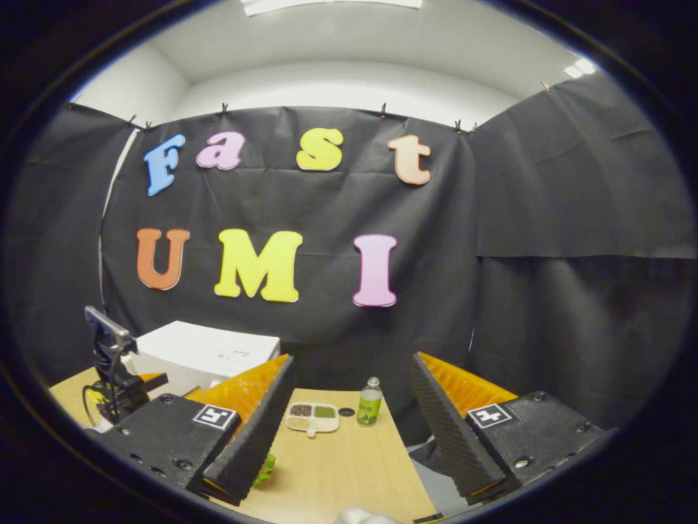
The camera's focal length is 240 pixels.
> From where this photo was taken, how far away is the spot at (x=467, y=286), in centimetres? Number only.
89.4
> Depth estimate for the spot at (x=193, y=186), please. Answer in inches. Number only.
31.3
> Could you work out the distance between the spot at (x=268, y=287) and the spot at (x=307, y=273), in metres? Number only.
0.167
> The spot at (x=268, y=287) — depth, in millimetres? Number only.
851
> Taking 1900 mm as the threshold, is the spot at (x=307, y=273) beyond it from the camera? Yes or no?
No.
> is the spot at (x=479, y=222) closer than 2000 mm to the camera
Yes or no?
Yes.
